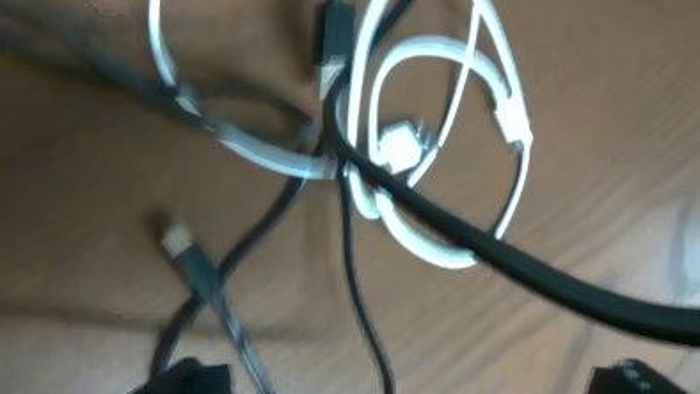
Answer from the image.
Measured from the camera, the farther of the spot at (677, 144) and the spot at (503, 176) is the spot at (677, 144).
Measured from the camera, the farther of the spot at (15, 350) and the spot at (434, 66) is the spot at (434, 66).
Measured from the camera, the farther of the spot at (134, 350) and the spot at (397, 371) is the spot at (397, 371).
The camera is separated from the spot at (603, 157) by twenty-nine centimetres.
